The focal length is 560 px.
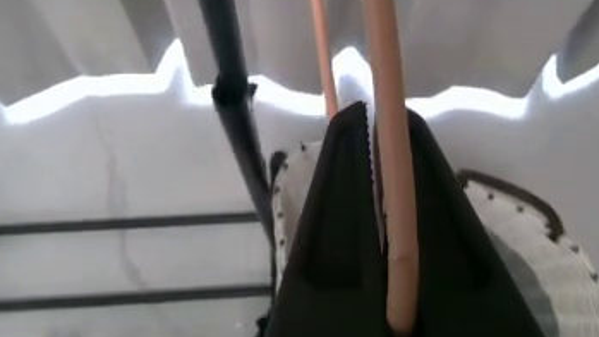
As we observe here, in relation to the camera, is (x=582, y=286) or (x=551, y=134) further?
(x=551, y=134)

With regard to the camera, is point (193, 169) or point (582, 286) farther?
point (193, 169)

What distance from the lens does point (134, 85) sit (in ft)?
3.962

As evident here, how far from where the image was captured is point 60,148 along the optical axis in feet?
3.819

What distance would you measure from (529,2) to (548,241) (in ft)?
1.636

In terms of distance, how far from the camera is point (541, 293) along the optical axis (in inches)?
30.76

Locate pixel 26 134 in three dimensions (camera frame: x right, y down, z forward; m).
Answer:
(-0.562, -0.071, 1.168)

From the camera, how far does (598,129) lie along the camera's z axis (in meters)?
1.204

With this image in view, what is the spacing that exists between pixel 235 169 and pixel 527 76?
65.4 centimetres

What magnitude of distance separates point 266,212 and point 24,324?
24.99 inches

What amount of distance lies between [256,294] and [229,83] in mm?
767

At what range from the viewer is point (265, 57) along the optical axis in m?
1.098

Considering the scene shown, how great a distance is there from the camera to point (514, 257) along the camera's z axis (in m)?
0.790

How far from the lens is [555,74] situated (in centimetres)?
123.4

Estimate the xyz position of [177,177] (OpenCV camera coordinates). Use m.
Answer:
(-0.248, 0.017, 1.157)

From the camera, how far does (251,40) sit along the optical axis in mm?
1056

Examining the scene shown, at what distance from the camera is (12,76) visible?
3.761 ft

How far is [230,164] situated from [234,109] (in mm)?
761

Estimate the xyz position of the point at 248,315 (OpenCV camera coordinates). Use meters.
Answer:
(-0.096, 0.278, 1.083)

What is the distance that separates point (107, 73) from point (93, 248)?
36.9cm
